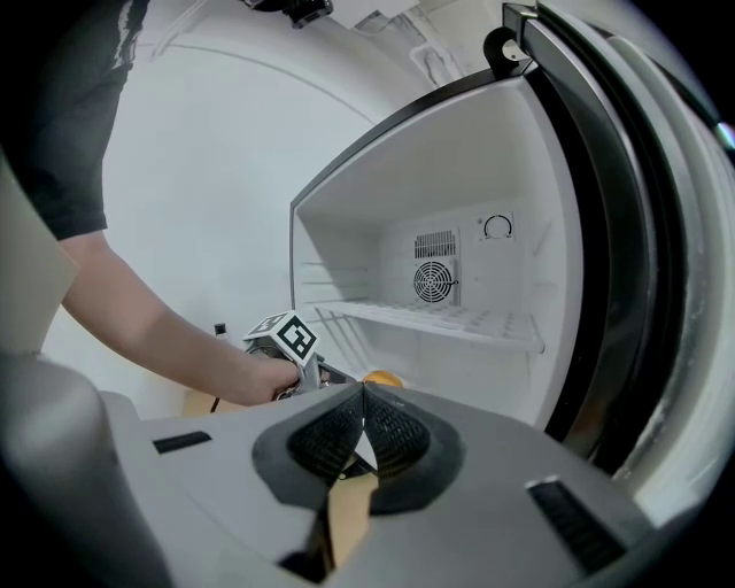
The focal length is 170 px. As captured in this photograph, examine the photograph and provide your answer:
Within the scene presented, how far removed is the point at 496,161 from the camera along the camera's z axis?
0.137 metres

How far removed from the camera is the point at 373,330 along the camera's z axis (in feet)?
1.450

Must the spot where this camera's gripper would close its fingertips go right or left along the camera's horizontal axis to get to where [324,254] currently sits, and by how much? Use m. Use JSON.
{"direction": "left", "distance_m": 0.082}

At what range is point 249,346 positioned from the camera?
0.199m

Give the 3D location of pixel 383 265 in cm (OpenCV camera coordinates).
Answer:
(3.6, -6.8, 41.0)

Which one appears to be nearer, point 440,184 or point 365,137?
point 365,137

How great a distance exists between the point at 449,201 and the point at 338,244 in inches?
9.14

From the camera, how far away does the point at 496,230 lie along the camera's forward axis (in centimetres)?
22.7

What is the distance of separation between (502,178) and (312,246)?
12.95 inches

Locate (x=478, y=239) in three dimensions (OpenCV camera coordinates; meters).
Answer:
(0.181, -0.090, 0.251)

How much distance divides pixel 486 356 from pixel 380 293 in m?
0.262

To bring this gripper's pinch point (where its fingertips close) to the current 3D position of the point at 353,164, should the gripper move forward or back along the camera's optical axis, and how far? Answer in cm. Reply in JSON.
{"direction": "forward", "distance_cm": 7.0}

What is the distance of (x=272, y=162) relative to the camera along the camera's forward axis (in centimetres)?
48.8

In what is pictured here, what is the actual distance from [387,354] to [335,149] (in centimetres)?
89.2

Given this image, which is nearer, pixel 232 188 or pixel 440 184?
pixel 440 184

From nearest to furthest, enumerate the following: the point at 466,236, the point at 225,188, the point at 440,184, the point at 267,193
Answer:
the point at 440,184
the point at 466,236
the point at 225,188
the point at 267,193

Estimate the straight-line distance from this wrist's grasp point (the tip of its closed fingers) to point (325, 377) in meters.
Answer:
0.178

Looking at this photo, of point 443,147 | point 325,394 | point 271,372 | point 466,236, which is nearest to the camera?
point 325,394

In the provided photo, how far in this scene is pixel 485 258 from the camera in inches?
9.65

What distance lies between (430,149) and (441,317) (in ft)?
0.609

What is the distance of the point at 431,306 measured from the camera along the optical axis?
0.310 m

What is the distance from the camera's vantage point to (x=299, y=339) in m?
0.223

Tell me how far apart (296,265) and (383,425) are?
0.298m

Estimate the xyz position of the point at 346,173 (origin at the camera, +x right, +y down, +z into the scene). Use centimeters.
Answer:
(-2.8, -15.3, 19.4)

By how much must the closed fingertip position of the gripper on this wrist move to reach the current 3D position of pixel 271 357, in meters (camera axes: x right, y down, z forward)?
(-0.117, 0.029, 0.093)

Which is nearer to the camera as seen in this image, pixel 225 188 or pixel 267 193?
pixel 225 188

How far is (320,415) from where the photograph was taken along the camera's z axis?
0.072 metres
